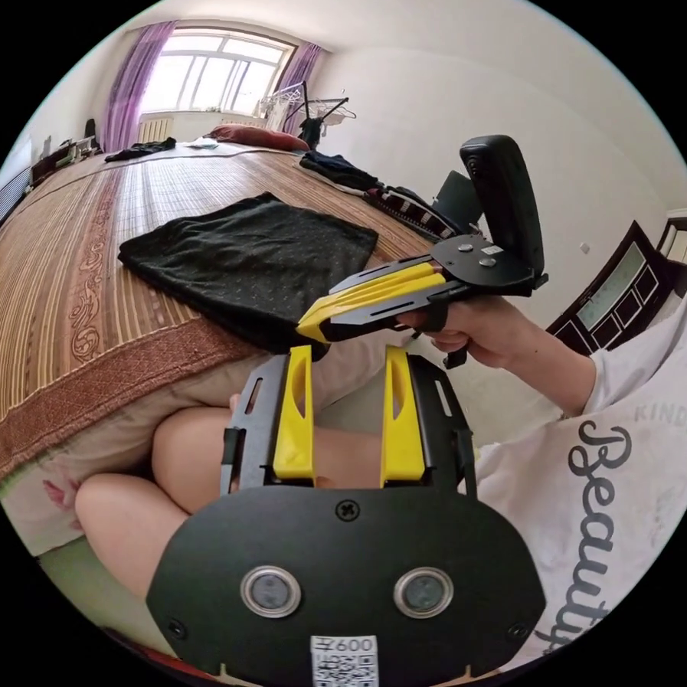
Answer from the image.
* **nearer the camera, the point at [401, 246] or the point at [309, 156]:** point at [401, 246]
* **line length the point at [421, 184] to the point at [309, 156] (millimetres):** 2495
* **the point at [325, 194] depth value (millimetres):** 733
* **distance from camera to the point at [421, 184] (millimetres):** 2485
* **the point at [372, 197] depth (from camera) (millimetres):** 831
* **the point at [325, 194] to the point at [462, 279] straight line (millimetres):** 842
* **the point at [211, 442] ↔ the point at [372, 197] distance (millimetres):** 1024
